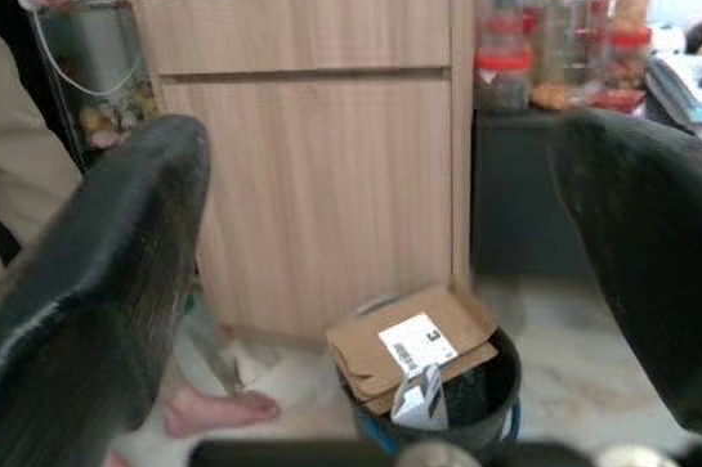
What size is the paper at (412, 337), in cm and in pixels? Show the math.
Real size ≈ 8.2 cm
Endpoints: (402, 322), (430, 364)
Size in pixels = √((430 - 402)² + (364 - 322)²) = 50 px
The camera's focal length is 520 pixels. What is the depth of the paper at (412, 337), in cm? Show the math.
Depth = focal length · real size / size in pixels = 520 · 8.2 / 50 = 85.3 cm
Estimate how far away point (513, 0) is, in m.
0.933
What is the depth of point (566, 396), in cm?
106.0
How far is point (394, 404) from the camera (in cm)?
75.8
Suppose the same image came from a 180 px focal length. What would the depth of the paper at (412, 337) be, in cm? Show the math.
Depth = focal length · real size / size in pixels = 180 · 8.2 / 50 = 29.5 cm
